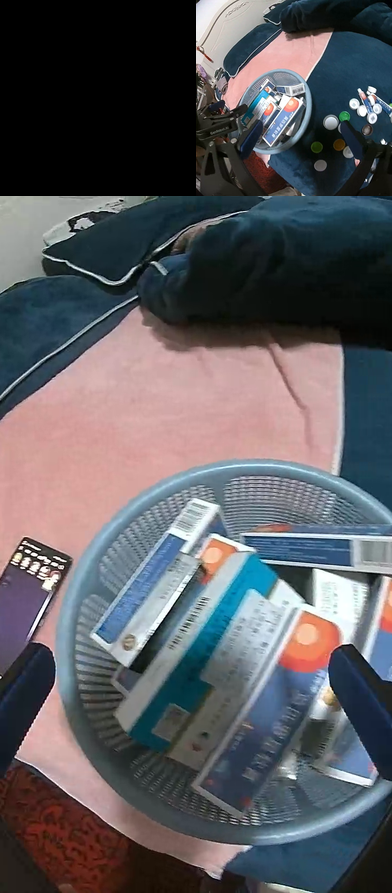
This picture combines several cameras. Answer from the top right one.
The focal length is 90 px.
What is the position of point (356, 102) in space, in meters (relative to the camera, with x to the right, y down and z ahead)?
(0.167, 0.013, 0.210)

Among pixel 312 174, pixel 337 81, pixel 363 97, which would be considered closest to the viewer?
pixel 312 174

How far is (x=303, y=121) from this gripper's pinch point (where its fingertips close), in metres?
0.062

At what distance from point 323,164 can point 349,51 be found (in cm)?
41.7

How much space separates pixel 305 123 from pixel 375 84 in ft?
0.824

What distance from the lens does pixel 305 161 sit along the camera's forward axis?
0.205 metres

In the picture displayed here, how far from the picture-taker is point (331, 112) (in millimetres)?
242

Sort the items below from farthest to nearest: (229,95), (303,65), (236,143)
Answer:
(229,95) → (303,65) → (236,143)

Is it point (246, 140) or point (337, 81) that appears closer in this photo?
point (246, 140)

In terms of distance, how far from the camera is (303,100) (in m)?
0.221

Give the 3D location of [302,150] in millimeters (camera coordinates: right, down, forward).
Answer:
(20, 142, 224)

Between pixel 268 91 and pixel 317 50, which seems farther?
pixel 317 50

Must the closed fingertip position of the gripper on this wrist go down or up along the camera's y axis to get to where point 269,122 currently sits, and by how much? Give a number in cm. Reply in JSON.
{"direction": "down", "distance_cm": 2.5}

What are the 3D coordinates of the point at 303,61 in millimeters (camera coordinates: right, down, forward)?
(38, -154, 374)

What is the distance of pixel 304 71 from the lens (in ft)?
1.136

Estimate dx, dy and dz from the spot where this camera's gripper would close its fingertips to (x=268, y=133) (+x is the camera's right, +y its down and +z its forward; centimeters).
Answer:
(-7.1, 4.7, 6.9)

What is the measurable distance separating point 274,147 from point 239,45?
0.822m

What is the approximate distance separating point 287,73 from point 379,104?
288 millimetres

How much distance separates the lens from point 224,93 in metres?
0.547

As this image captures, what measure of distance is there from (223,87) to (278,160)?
614 millimetres

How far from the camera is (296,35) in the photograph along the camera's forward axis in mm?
513

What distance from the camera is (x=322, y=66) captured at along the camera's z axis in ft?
1.068

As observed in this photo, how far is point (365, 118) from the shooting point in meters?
0.187

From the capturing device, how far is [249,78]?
1.545ft

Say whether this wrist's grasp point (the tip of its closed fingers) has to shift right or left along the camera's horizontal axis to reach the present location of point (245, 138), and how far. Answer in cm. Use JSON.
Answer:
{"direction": "left", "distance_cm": 5.7}

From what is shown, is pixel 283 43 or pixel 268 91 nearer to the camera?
pixel 268 91

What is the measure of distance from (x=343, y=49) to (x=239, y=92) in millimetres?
565
